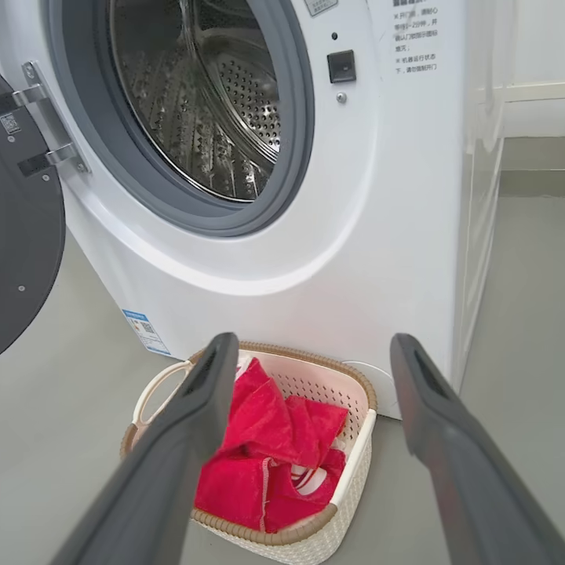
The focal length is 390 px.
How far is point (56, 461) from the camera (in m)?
0.622
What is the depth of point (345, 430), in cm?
49.4
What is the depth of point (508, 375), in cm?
57.5
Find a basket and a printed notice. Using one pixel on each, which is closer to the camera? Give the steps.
Basket: at (314, 377), depth ~ 51.5 cm
Printed notice: at (415, 52), depth ~ 26.2 cm
Comparison: 26.2 < 51.5
Closer to the camera: printed notice
